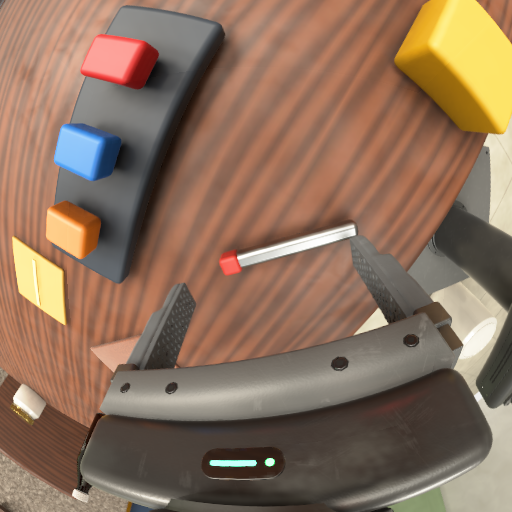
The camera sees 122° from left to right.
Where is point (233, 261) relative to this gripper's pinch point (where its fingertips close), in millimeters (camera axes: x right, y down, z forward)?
(-23, -8, 10)

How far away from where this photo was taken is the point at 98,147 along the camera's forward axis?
9.8cm

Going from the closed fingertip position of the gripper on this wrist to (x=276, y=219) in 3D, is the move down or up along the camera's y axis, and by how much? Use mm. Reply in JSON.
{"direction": "up", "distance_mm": 37}

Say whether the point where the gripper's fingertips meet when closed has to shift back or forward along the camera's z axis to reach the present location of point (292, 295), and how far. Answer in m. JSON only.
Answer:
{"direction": "forward", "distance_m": 0.039}

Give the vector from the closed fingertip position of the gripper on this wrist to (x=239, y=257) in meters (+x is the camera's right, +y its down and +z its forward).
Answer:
(-0.019, -0.011, 0.011)

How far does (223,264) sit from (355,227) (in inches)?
3.70

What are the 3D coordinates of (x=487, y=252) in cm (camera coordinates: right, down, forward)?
(55.0, -0.8, 38.4)

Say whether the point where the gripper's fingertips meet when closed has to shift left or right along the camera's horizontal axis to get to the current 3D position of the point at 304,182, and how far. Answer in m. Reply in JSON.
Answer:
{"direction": "right", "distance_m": 0.025}

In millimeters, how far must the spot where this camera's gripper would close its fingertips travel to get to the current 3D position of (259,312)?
60

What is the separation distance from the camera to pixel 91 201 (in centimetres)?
13.9

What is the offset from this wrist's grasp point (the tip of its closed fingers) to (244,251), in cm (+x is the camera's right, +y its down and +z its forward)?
(-1.5, -1.5, 1.3)

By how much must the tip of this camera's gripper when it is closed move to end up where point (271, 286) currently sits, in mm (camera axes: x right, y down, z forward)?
(5, 12, 35)

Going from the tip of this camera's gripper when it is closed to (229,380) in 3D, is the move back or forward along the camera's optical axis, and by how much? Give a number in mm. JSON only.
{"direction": "back", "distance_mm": 92}

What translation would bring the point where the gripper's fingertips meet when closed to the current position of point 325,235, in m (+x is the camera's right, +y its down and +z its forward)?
(0.039, -0.025, 0.002)

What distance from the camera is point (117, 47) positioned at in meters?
0.073

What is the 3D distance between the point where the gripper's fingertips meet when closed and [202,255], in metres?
0.055

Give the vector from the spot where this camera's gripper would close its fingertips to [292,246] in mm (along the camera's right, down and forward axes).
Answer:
(17, -18, 6)

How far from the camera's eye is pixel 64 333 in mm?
236
